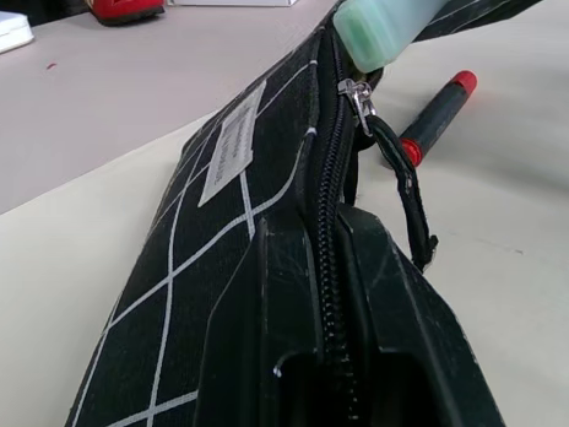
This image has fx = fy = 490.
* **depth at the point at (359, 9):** 14 centimetres.
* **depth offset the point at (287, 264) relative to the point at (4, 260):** -15 centimetres.
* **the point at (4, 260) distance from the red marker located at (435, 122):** 24 centimetres.
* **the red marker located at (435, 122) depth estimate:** 28 centimetres.
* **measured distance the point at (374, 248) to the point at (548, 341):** 13 centimetres.
